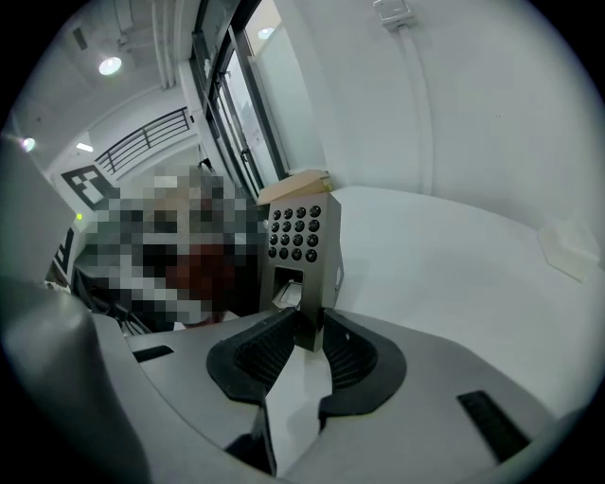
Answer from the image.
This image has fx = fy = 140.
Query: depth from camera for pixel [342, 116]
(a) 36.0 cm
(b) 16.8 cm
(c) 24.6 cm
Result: (a) 36.0 cm
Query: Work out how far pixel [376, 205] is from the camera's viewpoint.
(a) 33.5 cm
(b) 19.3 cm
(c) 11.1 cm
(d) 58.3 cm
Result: (a) 33.5 cm
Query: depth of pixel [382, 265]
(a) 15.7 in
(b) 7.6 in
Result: (b) 7.6 in
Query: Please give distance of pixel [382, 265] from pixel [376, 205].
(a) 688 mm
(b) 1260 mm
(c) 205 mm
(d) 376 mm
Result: (c) 205 mm
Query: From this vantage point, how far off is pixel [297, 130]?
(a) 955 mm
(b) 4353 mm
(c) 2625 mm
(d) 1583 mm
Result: (a) 955 mm
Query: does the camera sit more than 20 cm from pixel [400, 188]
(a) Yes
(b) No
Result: (a) Yes
